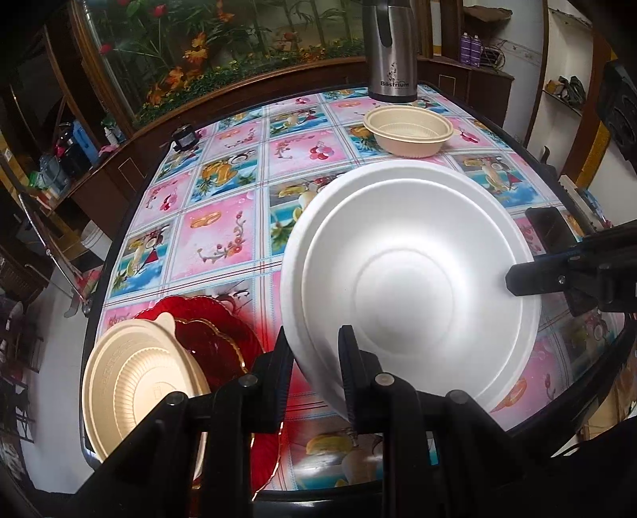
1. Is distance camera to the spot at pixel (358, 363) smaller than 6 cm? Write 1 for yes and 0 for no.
0
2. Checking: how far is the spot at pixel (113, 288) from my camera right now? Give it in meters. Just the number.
0.294
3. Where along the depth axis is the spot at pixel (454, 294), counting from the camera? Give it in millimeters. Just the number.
150
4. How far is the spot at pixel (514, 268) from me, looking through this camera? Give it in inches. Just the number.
4.4
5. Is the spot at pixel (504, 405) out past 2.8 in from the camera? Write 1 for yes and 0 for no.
1
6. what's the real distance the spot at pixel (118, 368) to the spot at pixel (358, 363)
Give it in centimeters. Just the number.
22.1
